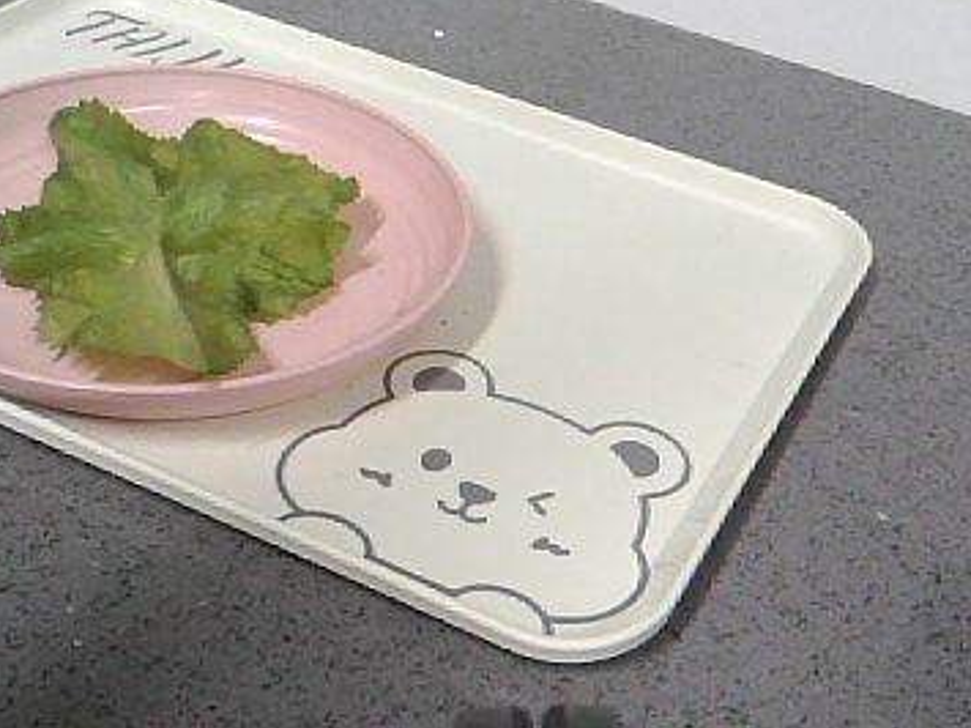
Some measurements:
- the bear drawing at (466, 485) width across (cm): 10.5
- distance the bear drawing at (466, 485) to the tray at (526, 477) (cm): 1.9
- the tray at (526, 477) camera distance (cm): 41.7
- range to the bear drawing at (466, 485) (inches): 16.2
